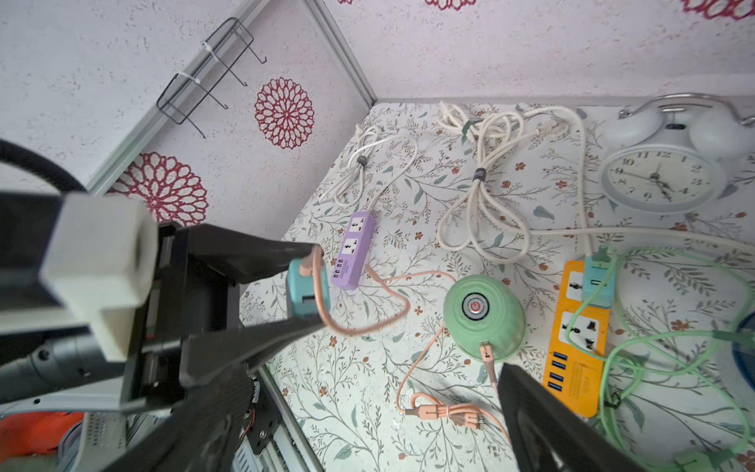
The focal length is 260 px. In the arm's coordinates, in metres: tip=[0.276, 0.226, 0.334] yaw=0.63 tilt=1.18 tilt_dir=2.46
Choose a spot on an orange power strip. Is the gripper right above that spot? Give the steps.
Orange power strip: at (576, 339)
Where the gripper would land: (514, 426)
Offset right in the image ~ 0.091 m
Offset up in the image ~ 0.074 m
Image right, in the arm's axes = (cos(yaw), sin(yaw)) = (cos(0.63), sin(0.63)) = (0.808, 0.589)
Image up, in the arm's axes = (-sin(yaw), cos(yaw)) = (-0.589, 0.808)
Move = offset right * image right + offset up * image up = 0.091 * (0.808, 0.589) + 0.074 * (-0.589, 0.808) = (0.030, 0.113) m
Target = tip + move = (0.276, 0.226) + (0.030, 0.113) = (0.306, 0.339) m
Distance to move = sqrt(0.030**2 + 0.113**2) = 0.117 m
Lined up (within 0.02 m)? 0.117 >= 0.02, so no
